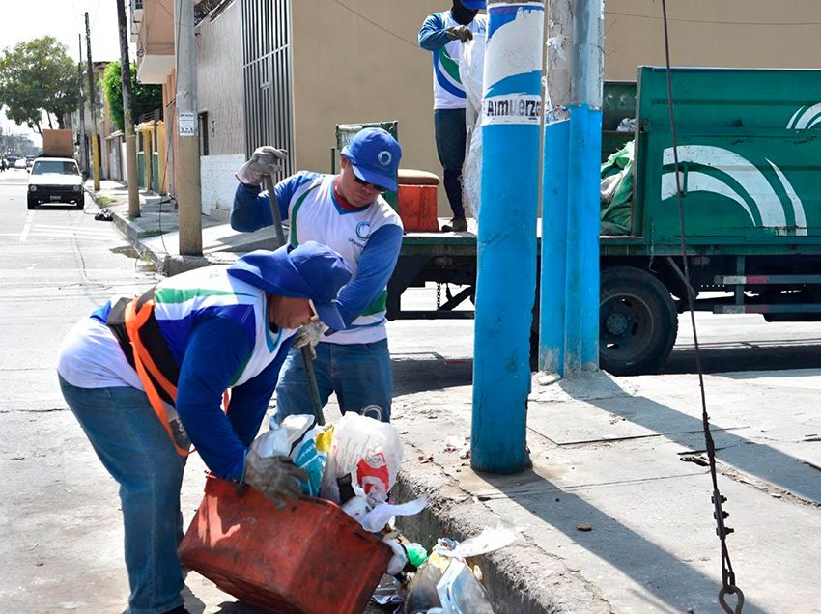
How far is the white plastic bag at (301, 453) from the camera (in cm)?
364.3
